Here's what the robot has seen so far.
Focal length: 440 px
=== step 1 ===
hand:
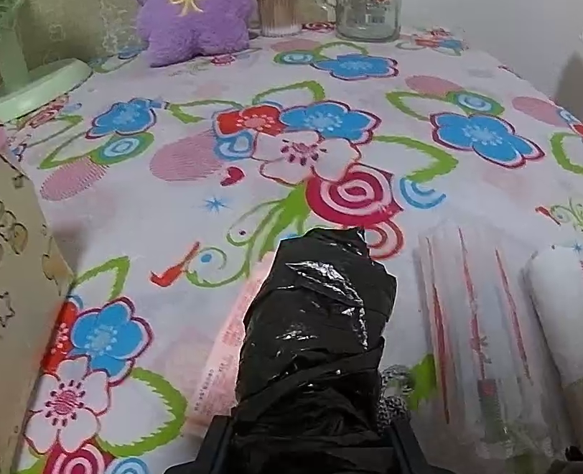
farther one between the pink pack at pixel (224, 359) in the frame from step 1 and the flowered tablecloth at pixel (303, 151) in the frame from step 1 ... the flowered tablecloth
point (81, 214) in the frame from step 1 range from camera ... 245 mm
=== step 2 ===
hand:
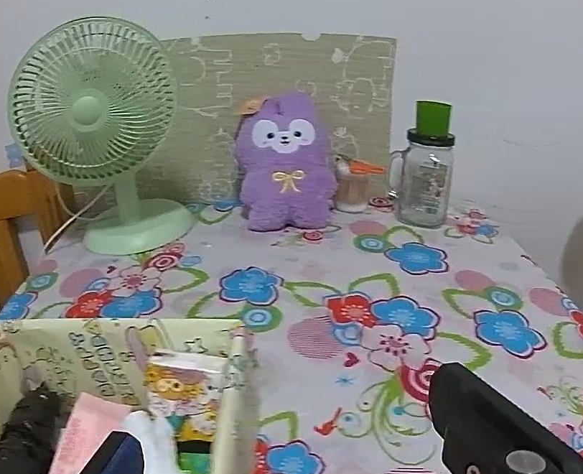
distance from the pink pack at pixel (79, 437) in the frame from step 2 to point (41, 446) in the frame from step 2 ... 29 mm
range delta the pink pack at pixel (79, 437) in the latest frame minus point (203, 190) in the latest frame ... -517 mm
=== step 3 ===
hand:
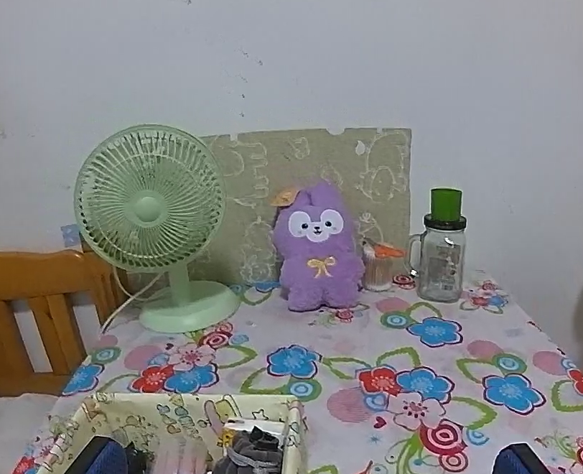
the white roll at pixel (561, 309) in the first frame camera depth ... 145 mm
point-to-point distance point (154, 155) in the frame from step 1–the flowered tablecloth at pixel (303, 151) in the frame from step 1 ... 102 mm
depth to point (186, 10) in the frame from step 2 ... 627 mm
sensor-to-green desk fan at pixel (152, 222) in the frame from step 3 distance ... 577 mm
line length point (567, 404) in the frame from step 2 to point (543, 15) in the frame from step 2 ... 690 mm
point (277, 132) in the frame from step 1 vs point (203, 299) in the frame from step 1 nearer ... point (203, 299) in the frame from step 1
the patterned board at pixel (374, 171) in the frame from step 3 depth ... 803 mm
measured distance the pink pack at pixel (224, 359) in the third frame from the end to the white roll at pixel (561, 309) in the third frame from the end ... 131 mm
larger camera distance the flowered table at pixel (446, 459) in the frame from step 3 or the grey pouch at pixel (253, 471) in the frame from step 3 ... the flowered table
